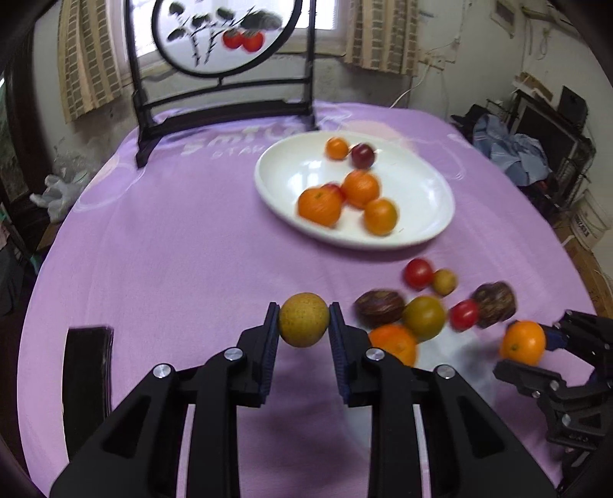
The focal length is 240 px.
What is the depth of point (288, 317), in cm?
10.9
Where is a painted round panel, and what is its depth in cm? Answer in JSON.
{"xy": [222, 77], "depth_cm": 32.9}
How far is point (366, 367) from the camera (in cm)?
7.5
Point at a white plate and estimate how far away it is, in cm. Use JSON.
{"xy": [422, 192], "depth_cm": 30.0}
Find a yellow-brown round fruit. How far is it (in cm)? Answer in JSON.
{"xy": [304, 320], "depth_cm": 10.7}
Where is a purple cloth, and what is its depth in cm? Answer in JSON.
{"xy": [172, 249], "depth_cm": 22.8}
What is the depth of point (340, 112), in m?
0.483
